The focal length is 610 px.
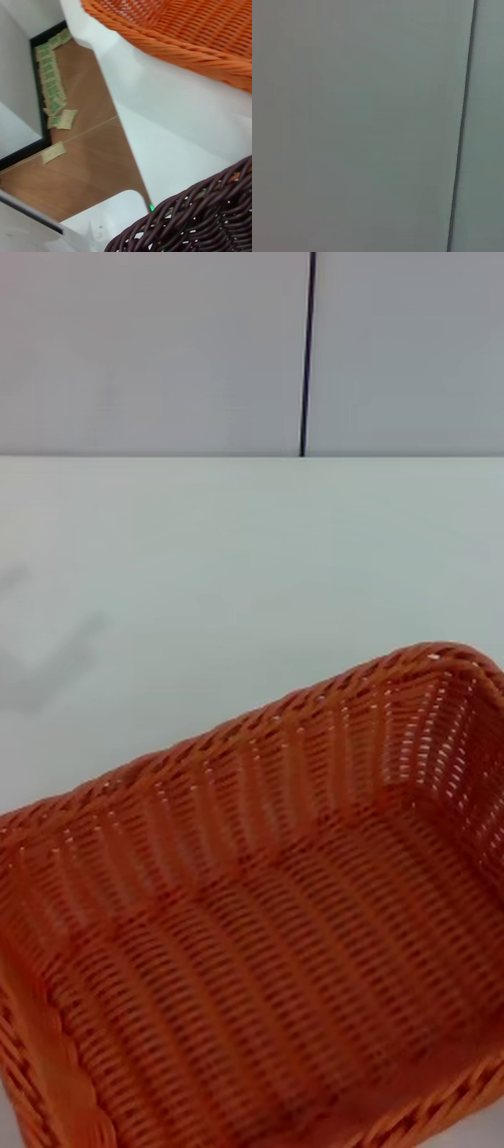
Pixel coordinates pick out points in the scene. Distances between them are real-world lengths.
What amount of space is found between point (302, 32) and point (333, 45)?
0.084ft

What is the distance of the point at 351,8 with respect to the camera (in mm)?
477

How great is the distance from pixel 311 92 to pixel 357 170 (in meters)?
0.065

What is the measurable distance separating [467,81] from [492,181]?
91 mm

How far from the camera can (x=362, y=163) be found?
1.487ft

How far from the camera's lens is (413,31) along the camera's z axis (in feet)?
1.673

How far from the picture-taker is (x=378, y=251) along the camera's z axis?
0.447 m

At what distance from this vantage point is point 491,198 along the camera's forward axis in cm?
52.6

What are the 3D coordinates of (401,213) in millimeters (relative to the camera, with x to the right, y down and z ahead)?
(17, 67, 465)

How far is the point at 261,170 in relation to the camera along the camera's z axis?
40.7cm

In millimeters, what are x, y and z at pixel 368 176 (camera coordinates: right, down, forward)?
(-7, 37, 455)

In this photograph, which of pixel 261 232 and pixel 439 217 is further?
pixel 439 217

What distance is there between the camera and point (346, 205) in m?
0.439

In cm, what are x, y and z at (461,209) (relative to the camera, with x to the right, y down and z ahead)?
(6.9, 6.9, 50.3)

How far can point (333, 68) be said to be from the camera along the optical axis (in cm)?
45.5

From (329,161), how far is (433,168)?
0.316ft

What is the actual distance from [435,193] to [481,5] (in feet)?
0.629

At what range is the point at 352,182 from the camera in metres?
0.446

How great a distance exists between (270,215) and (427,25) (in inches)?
8.50
